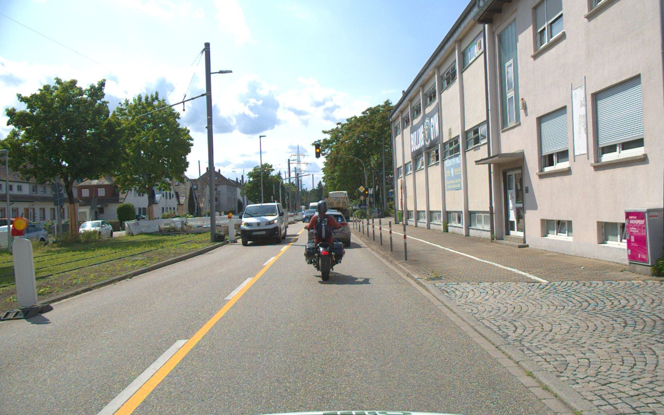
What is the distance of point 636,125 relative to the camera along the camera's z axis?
10947 mm

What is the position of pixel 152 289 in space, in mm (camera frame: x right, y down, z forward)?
(-3885, 1710, 11735)

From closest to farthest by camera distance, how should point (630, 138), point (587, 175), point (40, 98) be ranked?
point (630, 138) < point (587, 175) < point (40, 98)

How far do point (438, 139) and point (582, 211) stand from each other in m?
15.2

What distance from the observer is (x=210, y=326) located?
298 inches

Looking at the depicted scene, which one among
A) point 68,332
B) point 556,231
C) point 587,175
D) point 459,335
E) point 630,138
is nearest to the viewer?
point 459,335

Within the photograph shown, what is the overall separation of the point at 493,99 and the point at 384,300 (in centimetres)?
1227

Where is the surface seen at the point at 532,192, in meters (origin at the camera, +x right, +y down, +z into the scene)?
(5.71, -0.32, 16.37)

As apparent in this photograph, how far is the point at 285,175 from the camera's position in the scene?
236 feet

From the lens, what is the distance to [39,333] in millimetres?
7464

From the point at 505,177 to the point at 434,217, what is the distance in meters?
12.4

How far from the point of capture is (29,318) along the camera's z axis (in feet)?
28.7

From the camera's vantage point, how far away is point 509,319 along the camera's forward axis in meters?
7.41

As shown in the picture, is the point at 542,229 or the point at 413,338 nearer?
the point at 413,338

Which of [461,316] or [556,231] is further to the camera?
[556,231]

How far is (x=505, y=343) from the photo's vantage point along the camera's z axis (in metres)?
6.23

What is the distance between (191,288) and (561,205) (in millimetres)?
9320

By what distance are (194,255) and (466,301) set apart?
14973 millimetres

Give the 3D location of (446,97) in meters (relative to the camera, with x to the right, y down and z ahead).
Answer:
(5.22, -4.87, 26.61)

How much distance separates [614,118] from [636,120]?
875 millimetres

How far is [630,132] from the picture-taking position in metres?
11.2

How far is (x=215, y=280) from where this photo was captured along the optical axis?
1258cm

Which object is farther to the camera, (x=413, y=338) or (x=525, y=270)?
(x=525, y=270)
